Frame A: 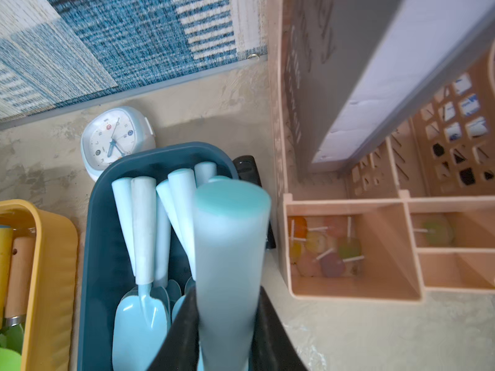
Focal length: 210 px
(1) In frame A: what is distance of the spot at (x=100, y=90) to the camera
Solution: About 0.34 metres
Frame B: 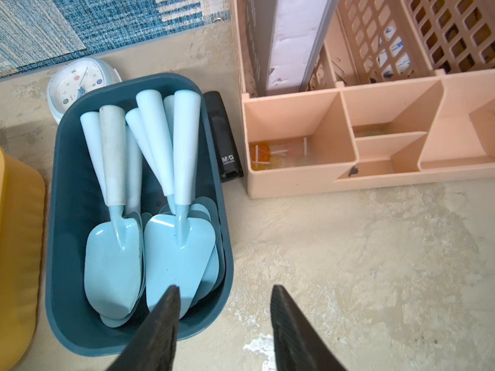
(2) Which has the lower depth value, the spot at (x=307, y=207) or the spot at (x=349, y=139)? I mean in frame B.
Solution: The spot at (x=349, y=139)
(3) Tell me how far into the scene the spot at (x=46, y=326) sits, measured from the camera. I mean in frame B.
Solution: About 0.21 metres
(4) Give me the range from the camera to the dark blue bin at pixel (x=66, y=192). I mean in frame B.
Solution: About 0.20 metres
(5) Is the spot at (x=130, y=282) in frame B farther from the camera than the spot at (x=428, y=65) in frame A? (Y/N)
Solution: Y
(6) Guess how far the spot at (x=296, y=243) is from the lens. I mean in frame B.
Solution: About 0.24 metres
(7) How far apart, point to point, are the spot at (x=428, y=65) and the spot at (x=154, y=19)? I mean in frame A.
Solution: About 0.30 metres
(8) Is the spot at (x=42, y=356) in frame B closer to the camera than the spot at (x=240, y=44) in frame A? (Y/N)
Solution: Y
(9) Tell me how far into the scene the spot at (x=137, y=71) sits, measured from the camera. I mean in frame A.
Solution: About 0.33 metres
